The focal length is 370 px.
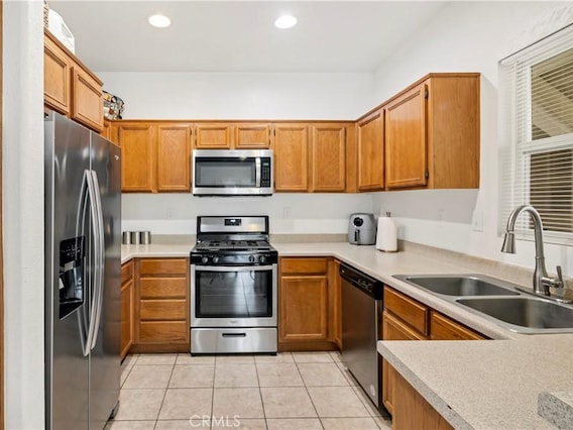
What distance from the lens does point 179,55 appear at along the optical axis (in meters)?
3.38

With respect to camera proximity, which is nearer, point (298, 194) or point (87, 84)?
point (87, 84)

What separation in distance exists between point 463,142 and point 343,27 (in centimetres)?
136

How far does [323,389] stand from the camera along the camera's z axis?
8.66 ft

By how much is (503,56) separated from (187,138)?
2622 mm

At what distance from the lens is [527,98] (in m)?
2.09

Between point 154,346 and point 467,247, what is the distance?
2.65 meters

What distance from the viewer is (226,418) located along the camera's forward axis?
88.4 inches

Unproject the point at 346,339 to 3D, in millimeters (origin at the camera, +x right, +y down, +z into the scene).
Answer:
(471, 983, 2926)

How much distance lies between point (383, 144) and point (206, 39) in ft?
5.63

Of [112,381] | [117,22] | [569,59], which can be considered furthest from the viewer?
[117,22]

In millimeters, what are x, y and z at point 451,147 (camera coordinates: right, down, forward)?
(1001, -408, 2276)

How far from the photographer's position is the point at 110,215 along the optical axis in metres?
2.09

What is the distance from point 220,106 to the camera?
3.86 m

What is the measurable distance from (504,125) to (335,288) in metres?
1.78

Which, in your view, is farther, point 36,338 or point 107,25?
point 107,25

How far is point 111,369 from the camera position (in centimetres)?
214

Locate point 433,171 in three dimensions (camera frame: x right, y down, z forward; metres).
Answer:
(0.89, -0.27, 2.26)

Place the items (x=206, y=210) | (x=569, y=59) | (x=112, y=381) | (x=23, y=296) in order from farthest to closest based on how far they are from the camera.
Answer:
(x=206, y=210) > (x=112, y=381) > (x=569, y=59) > (x=23, y=296)

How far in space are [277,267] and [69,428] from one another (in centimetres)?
196

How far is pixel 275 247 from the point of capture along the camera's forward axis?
3532mm

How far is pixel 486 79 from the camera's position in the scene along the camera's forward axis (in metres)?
2.26

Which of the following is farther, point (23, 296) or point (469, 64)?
point (469, 64)
